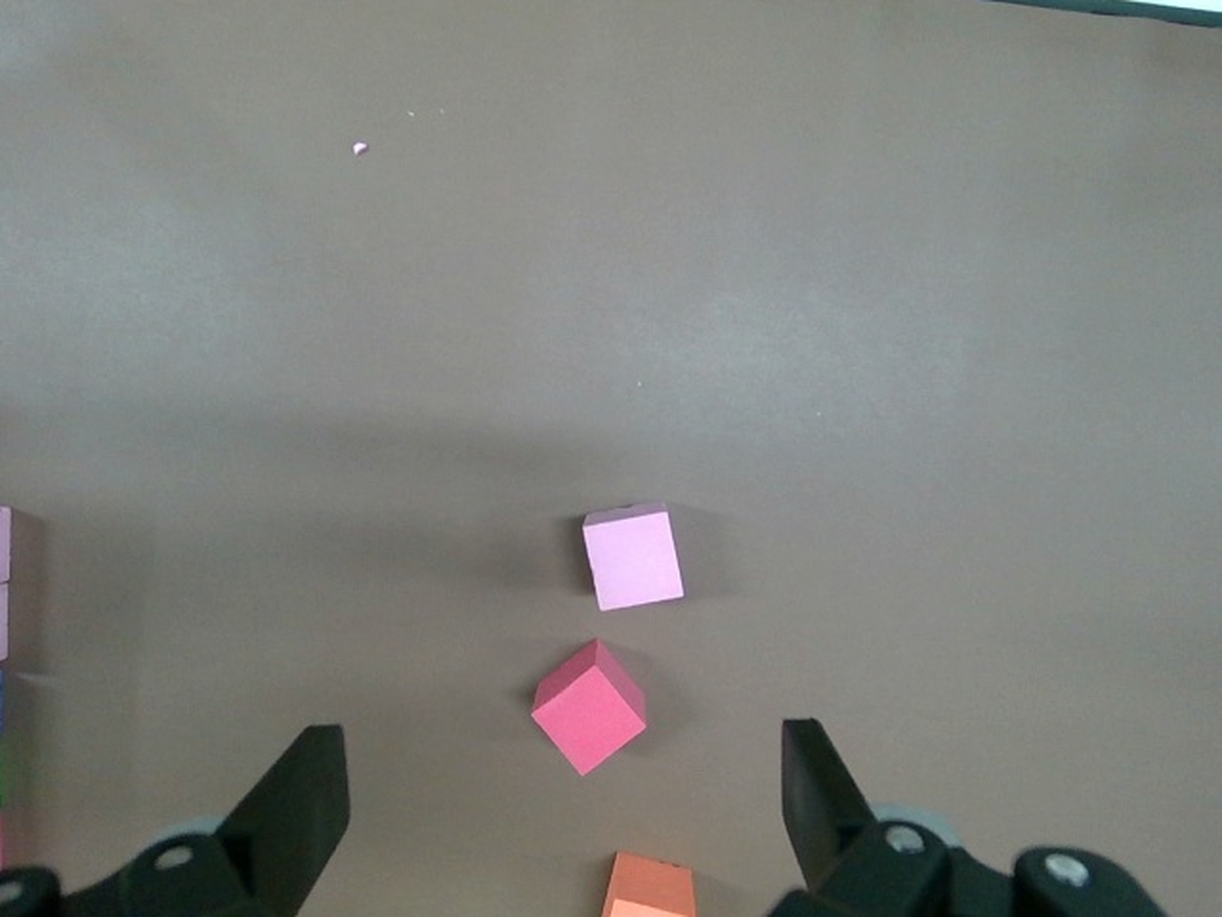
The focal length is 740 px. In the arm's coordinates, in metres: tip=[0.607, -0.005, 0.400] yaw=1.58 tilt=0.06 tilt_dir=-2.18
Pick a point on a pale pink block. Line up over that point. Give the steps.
Pale pink block: pixel (631, 543)
Where the gripper would land: (621, 496)
Gap right in the image: about 0.008 m
Gap up in the image: about -0.025 m
Image right, in the arm's axes = (cos(yaw), sin(yaw)) = (cos(1.58), sin(1.58)) = (-0.009, 1.000)
Image up, in the arm's axes = (-sin(yaw), cos(yaw)) = (-1.000, -0.009)
Move = gap right * image right + gap up * image up = 0.008 * (-0.009, 1.000) + (-0.025) * (-1.000, -0.009) = (0.025, 0.008) m
New position = tip + move = (0.607, -0.005) + (0.025, 0.008) = (0.632, 0.003) m
Length of the move = sqrt(0.025^2 + 0.008^2) = 0.026 m
Lined up to begin with (within 0.02 m)? 0.026 >= 0.02, so no
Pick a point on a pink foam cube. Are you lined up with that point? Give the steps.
Pink foam cube: pixel (587, 705)
Where the gripper would land: (621, 496)
Gap right in the image: about -0.024 m
Gap up in the image: about -0.140 m
Image right, in the arm's axes = (cos(yaw), sin(yaw)) = (cos(1.58), sin(1.58)) = (-0.009, 1.000)
Image up, in the arm's axes = (-sin(yaw), cos(yaw)) = (-1.000, -0.009)
Move = gap right * image right + gap up * image up = -0.024 * (-0.009, 1.000) + (-0.140) * (-1.000, -0.009) = (0.140, -0.023) m
New position = tip + move = (0.607, -0.005) + (0.140, -0.023) = (0.747, -0.028) m
Length of the move = sqrt(0.140^2 + (-0.023)^2) = 0.142 m
Lined up (within 0.02 m)? 0.142 >= 0.02, so no
